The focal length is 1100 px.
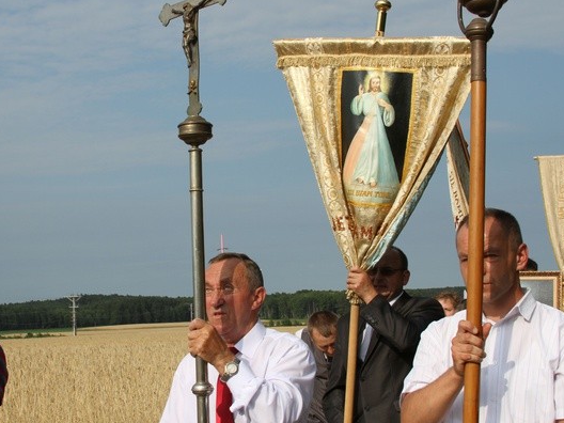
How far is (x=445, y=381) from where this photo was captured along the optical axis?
160 inches

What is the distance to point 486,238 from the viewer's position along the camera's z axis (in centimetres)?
421

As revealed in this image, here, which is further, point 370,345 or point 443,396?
point 370,345

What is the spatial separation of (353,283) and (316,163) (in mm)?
716

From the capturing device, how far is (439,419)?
4.15 metres

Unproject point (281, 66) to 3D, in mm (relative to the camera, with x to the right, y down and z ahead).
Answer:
(-3, -838, 6376)

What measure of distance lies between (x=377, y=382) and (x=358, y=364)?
0.57 ft

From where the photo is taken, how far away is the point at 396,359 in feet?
21.0

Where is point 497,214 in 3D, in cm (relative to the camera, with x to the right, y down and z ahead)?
(84, 1, 433)

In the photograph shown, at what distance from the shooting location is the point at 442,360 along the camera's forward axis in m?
4.37

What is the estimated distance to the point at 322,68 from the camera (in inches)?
249

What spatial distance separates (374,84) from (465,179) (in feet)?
9.39

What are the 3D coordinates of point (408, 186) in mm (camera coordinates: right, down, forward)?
(714, -142, 6255)

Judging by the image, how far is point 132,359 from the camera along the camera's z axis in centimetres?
2677

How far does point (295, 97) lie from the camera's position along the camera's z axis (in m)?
6.40

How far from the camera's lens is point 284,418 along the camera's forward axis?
4577 mm

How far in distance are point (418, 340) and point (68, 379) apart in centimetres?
1453

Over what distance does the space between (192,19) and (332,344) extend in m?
3.92

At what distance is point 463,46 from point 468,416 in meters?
2.95

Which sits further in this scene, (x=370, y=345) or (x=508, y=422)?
(x=370, y=345)

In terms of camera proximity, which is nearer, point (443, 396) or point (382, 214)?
point (443, 396)
